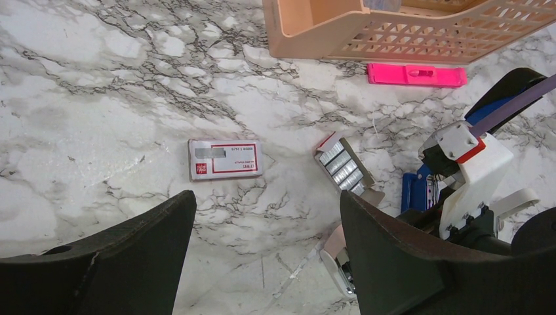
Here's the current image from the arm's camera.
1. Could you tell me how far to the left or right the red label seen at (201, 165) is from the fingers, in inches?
2.5 in to the left.
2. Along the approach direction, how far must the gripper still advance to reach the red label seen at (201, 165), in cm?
About 8.3 cm.
